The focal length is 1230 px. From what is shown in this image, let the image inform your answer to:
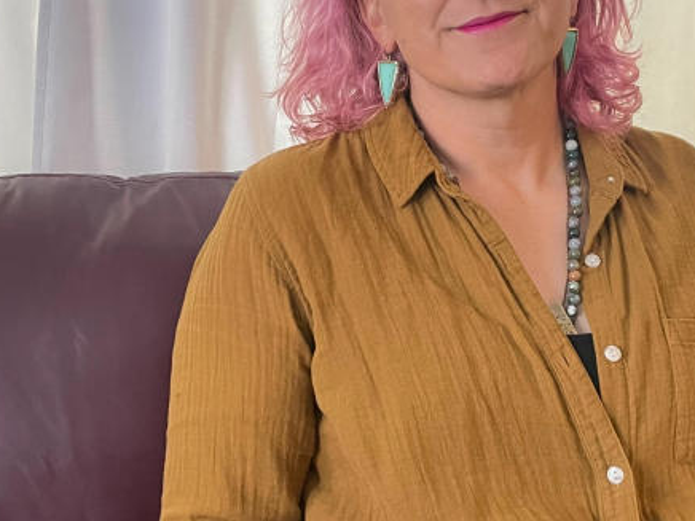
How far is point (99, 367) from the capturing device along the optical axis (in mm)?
1312

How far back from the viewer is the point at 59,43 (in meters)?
1.67

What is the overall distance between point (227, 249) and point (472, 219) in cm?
24

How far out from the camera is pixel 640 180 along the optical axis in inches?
49.6

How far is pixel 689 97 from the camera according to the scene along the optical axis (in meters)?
1.80

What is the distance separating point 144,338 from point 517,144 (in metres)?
0.44

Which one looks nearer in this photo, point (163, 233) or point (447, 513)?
point (447, 513)

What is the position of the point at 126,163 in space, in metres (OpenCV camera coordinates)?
(-0.31, -0.14, 1.73)

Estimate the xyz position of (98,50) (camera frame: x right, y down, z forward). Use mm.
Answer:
(-338, -285, 1690)

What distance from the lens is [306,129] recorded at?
1.38 metres

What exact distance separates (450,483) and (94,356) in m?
0.44

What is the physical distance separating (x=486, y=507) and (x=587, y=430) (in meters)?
0.12

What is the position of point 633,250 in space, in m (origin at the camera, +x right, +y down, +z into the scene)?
(0.28, -0.01, 1.21)

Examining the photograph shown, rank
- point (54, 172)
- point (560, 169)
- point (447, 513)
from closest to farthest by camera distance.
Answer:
point (447, 513), point (560, 169), point (54, 172)

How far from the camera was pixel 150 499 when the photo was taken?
1.29m

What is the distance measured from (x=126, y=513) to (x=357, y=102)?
51 centimetres

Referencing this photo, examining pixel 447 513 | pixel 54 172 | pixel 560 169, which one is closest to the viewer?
pixel 447 513

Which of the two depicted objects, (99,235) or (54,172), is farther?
(54,172)

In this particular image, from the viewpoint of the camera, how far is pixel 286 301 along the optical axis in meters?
1.13

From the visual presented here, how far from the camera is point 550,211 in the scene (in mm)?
1246

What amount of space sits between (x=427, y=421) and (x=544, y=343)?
132 millimetres

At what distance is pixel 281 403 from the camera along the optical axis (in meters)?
1.10

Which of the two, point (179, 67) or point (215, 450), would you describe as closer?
point (215, 450)
